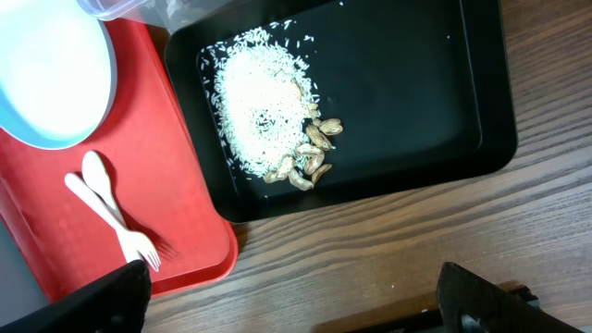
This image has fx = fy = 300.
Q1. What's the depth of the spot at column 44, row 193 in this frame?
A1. Depth: 378 mm.

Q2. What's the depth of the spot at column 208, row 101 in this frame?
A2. Depth: 310 mm.

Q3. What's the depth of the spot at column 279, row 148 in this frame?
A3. Depth: 305 mm.

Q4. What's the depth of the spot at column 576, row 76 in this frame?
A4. Depth: 249 mm.

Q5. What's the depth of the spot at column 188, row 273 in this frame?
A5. Depth: 366 mm.

